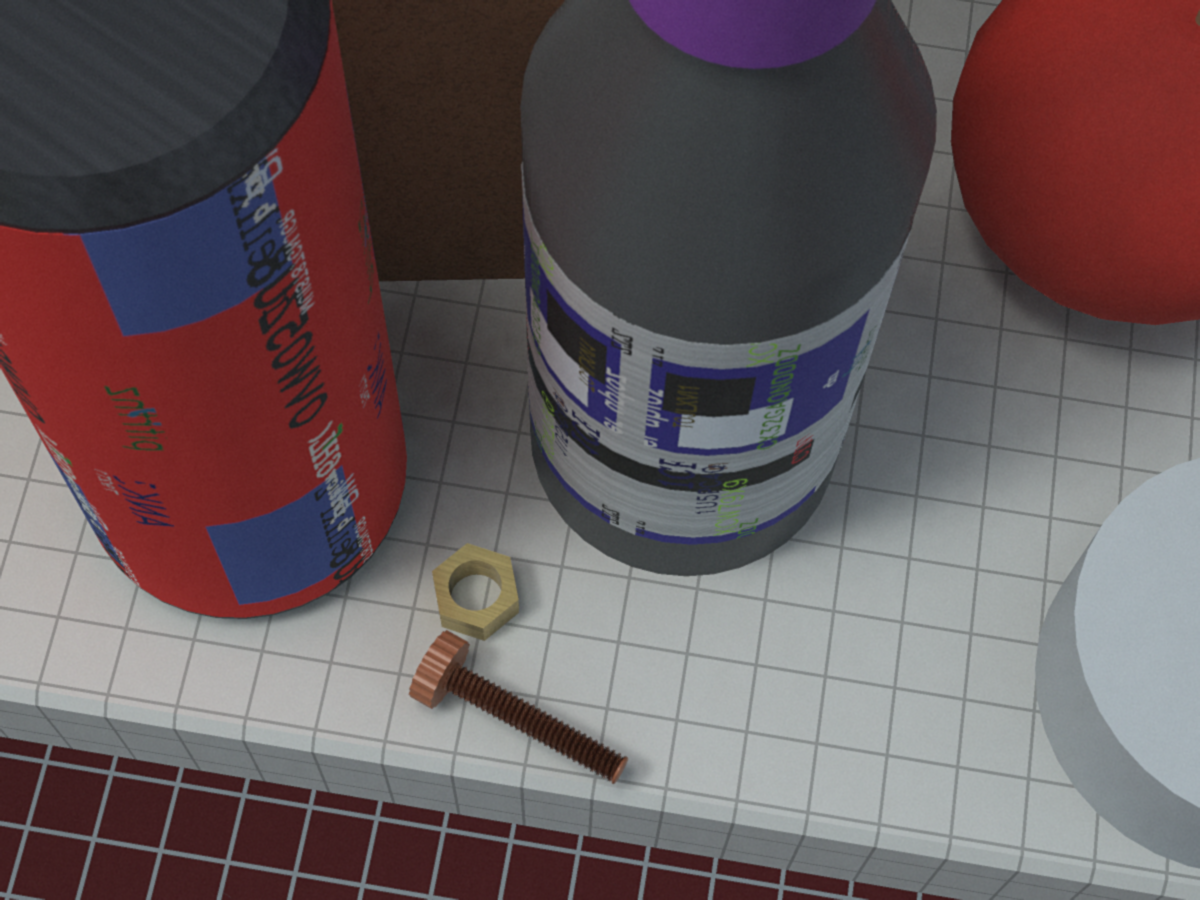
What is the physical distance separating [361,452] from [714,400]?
0.06 m

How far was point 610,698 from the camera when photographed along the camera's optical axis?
330 millimetres

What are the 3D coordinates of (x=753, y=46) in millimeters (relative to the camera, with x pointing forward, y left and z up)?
(219, -16, 43)

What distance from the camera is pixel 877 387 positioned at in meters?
0.35

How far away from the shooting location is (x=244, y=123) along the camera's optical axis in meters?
0.22

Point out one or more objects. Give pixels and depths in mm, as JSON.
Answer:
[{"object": "bolt", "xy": [500, 703], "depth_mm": 322}]

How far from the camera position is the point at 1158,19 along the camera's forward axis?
1.025 feet

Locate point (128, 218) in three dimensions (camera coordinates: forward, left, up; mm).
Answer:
(215, 49, 24)

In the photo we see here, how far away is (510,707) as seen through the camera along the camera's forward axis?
12.64 inches

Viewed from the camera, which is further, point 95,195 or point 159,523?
point 159,523

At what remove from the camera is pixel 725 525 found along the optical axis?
1.045ft

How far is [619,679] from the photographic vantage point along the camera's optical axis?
33.1 cm

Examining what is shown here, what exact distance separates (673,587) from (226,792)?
0.98 m

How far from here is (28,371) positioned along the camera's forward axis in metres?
0.26

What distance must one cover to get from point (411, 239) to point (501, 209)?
0.02m

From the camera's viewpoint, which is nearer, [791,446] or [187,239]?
[187,239]

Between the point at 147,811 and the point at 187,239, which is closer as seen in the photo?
the point at 187,239

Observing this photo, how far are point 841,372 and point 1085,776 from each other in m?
0.08
